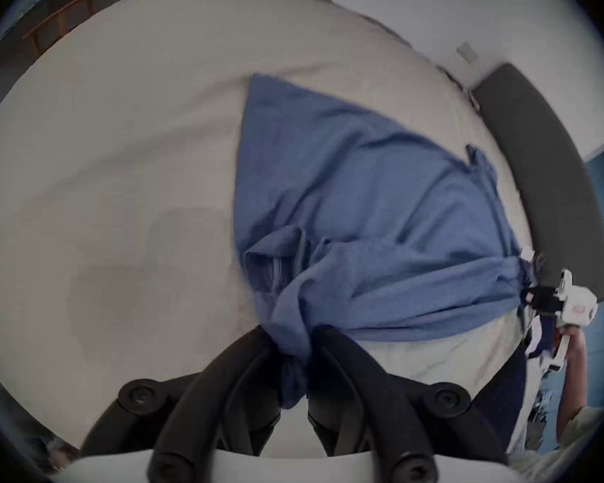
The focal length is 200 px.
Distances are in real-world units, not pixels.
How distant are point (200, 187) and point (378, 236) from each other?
0.523 feet

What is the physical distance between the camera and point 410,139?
0.244 m

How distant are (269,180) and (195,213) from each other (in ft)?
0.211

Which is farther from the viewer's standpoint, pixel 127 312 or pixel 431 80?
pixel 431 80

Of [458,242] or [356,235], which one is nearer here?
[356,235]

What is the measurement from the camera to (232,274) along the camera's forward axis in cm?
13.2

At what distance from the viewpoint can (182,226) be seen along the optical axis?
0.125m

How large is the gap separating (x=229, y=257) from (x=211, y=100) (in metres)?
0.155

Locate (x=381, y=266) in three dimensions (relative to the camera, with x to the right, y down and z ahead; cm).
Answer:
(7.3, 2.4, 17.8)

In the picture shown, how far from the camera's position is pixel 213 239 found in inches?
5.15

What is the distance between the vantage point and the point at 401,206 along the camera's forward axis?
20.3 cm

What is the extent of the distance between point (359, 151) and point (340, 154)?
2.9 centimetres

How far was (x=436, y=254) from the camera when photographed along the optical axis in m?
0.206

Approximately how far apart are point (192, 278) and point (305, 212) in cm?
9.9

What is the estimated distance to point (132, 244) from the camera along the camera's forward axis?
108mm

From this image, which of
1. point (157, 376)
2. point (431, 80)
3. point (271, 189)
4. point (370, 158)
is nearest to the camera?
point (157, 376)

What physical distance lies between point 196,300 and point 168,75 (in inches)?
9.41

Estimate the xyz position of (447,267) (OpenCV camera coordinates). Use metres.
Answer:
(0.177, 0.034, 0.208)

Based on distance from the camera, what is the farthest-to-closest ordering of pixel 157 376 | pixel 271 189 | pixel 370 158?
pixel 370 158, pixel 271 189, pixel 157 376

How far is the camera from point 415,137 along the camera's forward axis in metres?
0.247

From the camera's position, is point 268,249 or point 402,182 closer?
point 268,249

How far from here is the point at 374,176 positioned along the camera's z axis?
0.201 meters

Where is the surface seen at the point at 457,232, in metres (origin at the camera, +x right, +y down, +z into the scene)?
(0.217, -0.009, 0.231)
